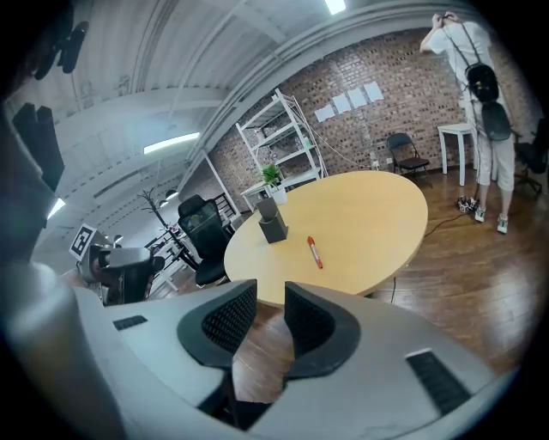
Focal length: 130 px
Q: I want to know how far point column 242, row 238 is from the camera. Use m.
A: approximately 0.71 m
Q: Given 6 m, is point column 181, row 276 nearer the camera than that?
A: yep
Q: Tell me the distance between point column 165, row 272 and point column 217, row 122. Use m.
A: approximately 3.74 m
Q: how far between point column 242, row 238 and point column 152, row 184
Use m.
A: approximately 5.24 m
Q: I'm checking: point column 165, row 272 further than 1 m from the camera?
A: yep
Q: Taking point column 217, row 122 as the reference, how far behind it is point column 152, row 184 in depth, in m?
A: approximately 1.15 m
